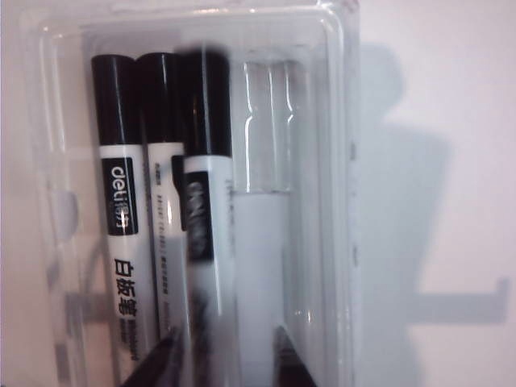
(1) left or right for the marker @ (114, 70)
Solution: left
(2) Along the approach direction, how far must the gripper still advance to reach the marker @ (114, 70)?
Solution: 2.5 inches
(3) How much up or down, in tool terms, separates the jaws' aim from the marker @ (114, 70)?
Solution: up: 2.0 inches
